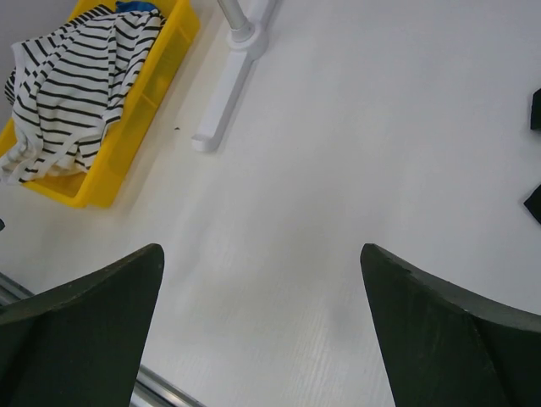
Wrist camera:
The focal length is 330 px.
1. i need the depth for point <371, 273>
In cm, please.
13.7 centimeters.
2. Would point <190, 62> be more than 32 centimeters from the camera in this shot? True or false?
True.
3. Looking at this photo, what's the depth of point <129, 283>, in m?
0.113 meters.
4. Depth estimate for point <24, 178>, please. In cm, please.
47.7 centimeters.
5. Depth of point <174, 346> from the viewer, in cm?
38.7 centimeters.
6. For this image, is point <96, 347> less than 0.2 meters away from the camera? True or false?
True.
